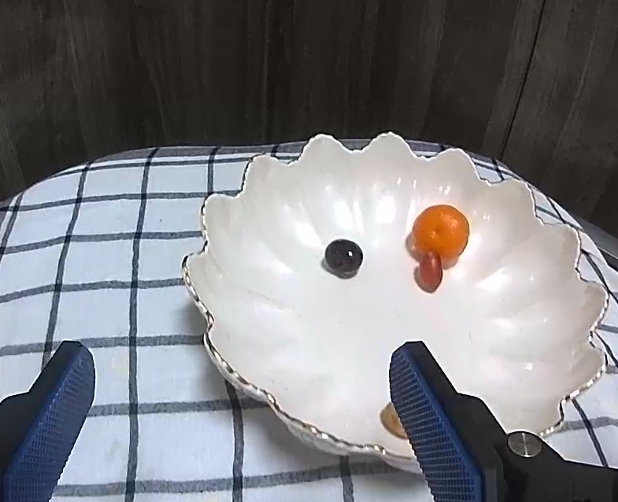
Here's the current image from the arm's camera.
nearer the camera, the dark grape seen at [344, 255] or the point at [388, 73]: dark grape seen at [344, 255]
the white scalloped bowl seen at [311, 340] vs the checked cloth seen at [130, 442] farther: white scalloped bowl
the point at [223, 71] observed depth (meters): 0.649
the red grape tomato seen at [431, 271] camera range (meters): 0.359
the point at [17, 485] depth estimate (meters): 0.064
